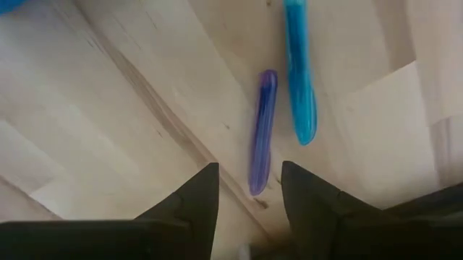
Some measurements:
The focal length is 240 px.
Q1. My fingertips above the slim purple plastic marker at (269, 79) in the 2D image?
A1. no

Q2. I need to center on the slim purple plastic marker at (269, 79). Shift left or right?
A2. right

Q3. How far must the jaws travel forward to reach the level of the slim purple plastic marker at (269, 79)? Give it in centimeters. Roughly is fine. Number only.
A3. 4

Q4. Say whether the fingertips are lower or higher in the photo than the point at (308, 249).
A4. higher

